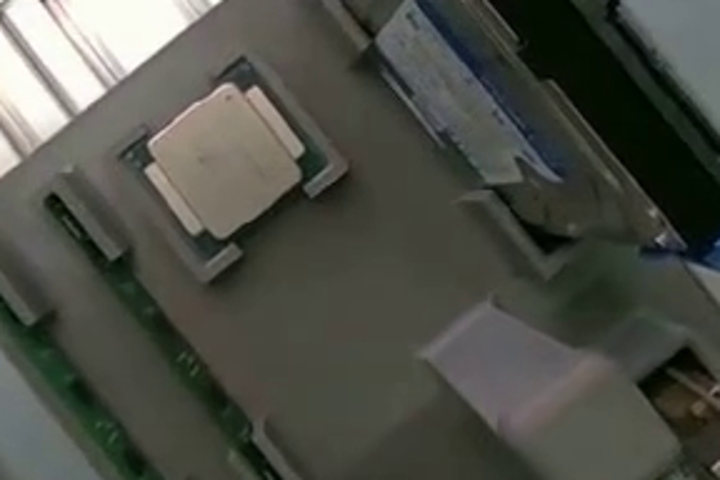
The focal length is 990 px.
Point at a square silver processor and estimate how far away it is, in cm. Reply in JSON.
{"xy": [226, 161], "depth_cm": 33.7}
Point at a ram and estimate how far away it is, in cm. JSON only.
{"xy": [106, 408], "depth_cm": 34.6}
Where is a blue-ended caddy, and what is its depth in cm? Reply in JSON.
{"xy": [573, 18], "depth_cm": 20.3}
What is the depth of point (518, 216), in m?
0.312
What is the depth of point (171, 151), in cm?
33.8
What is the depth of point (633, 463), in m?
0.210
